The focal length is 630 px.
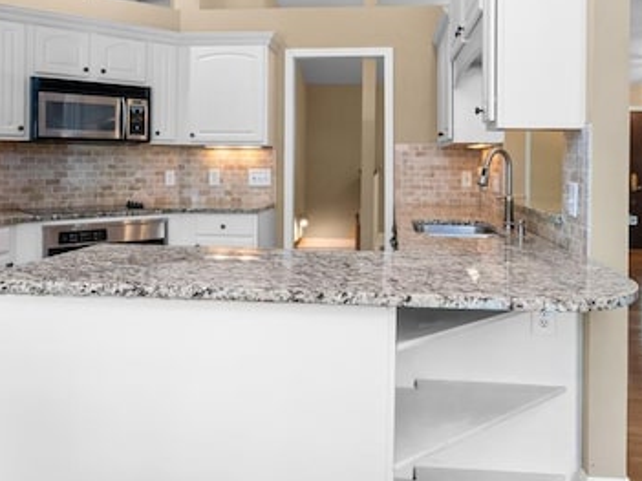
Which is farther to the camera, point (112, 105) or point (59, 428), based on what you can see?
point (112, 105)

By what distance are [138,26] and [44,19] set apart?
25.1 inches

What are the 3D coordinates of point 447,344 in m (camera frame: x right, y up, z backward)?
(0.44, -0.36, -2.19)

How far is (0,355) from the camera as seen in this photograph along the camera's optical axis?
1.72 m

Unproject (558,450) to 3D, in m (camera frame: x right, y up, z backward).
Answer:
(0.82, -0.72, -2.18)

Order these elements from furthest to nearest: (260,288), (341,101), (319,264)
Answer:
(341,101), (319,264), (260,288)

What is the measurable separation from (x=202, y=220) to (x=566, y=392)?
2929 mm

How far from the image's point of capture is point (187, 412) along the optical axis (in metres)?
1.66

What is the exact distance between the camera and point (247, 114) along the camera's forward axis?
4.59m

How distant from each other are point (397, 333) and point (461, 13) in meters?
1.83

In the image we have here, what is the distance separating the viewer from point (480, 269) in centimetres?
185

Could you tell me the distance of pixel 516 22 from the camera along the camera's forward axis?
2088mm

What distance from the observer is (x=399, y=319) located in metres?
1.84

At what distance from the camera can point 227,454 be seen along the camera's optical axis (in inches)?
65.0

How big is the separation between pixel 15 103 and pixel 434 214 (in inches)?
114

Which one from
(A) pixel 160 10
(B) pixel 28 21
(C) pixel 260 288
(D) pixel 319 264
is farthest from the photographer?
(A) pixel 160 10

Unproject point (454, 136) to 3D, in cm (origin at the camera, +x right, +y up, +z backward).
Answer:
(83, 65, -381)

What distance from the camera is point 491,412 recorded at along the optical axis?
1.90m

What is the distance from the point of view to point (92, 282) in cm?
165

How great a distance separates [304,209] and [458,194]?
200 inches

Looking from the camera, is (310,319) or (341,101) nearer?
(310,319)

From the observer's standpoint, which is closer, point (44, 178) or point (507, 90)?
point (507, 90)

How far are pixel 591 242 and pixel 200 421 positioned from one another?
1.36m
